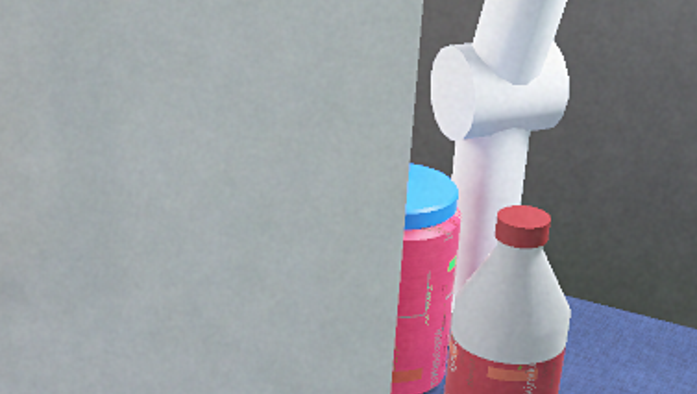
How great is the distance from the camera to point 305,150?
0.558 m

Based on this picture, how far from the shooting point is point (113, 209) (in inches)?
21.27

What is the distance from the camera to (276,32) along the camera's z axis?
20.92 inches

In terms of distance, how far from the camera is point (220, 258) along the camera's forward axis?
1.859 feet

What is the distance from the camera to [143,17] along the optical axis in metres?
0.510

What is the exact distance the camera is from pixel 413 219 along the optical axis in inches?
33.78

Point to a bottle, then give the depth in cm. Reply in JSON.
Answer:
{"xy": [503, 376], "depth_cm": 76.0}
